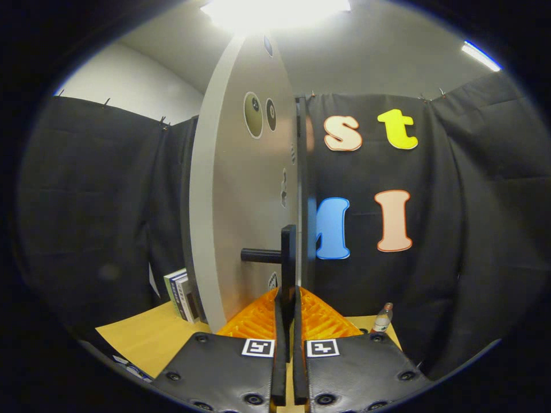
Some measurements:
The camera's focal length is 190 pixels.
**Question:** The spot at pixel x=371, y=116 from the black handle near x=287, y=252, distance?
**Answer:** The distance is about 950 mm.

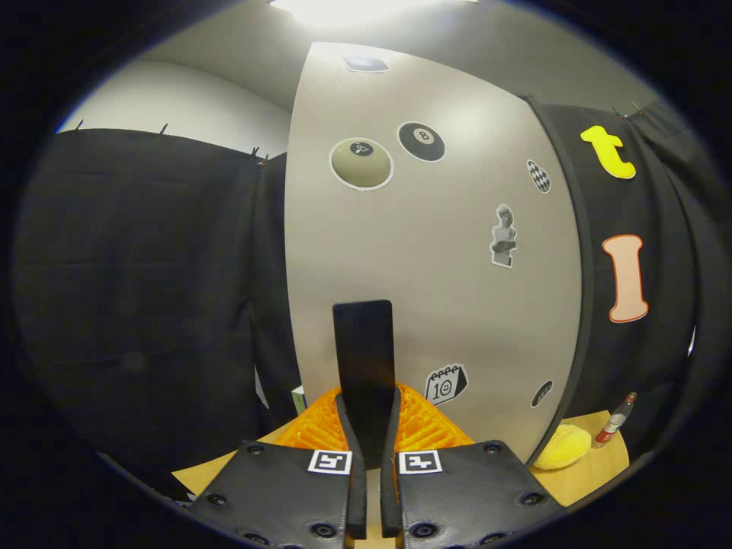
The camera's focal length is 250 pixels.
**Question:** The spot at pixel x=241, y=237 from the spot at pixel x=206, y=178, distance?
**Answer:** The distance is about 351 mm.

